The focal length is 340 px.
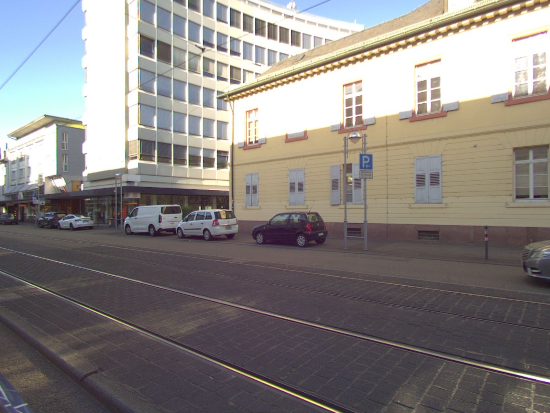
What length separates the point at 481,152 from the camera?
45.5 ft

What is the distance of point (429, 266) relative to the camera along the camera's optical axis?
965 cm

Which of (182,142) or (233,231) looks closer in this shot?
(233,231)

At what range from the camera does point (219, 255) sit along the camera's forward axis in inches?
488

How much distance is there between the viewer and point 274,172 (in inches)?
808

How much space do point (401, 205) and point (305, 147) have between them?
6109mm

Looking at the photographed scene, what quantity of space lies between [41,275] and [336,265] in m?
7.54

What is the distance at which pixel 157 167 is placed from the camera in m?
32.7

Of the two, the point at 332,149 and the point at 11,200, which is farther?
the point at 11,200

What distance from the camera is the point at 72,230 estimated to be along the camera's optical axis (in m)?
30.1

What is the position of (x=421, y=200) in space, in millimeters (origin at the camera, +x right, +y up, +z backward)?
(6418, 236, -15282)

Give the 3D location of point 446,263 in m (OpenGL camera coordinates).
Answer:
(4.99, -1.62, -10.18)

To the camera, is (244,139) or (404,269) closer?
(404,269)

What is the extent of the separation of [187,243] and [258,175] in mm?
6297

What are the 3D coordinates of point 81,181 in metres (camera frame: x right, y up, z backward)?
(-26.48, 3.31, -46.14)

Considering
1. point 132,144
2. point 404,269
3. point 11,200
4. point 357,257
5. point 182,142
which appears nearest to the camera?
point 404,269

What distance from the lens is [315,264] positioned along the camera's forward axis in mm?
10189

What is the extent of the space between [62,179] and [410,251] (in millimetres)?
46051

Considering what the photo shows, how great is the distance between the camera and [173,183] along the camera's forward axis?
34008 millimetres

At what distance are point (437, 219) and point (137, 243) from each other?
578 inches

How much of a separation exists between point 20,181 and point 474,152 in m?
64.7

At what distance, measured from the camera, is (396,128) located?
52.3 feet

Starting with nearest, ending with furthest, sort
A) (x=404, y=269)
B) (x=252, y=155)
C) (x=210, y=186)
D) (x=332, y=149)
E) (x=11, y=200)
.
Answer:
(x=404, y=269)
(x=332, y=149)
(x=252, y=155)
(x=210, y=186)
(x=11, y=200)
